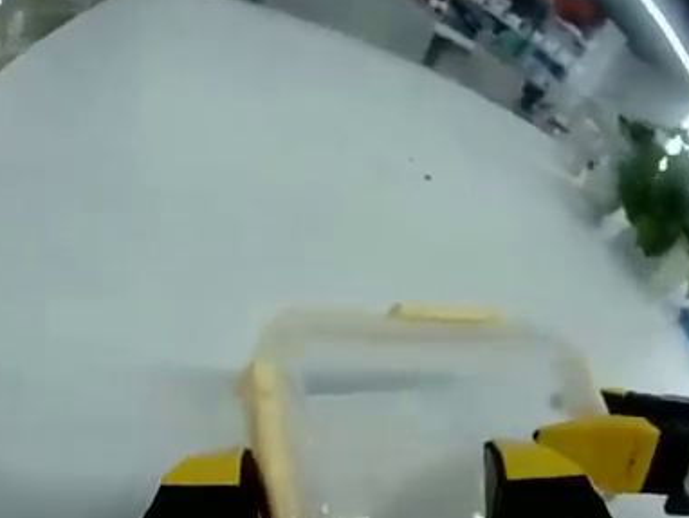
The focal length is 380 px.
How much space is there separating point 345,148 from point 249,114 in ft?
0.363

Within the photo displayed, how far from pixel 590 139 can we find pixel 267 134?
0.811 meters

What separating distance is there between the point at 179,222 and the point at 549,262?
0.419 metres

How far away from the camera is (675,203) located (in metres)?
0.502

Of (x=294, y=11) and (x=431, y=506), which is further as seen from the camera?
(x=294, y=11)

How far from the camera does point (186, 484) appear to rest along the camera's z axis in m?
0.078

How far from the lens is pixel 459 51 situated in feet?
7.931

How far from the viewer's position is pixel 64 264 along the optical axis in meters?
0.182

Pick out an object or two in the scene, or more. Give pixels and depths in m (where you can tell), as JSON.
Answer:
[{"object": "white table", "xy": [56, 253], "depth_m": 0.184}, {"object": "clear plastic food container", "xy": [408, 452]}]

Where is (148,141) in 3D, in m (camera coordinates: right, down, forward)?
(-0.167, -0.100, 0.284)

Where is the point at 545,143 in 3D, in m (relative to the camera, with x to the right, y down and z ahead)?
(0.612, -0.363, 1.025)

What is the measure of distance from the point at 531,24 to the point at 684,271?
182.46 inches

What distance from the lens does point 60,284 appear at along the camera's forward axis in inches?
6.82

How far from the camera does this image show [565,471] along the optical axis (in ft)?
0.240

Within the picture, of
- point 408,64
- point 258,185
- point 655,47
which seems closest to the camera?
point 258,185

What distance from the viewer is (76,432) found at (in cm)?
13.0

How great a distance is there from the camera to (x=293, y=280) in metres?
0.250

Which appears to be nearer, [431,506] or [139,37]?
[431,506]
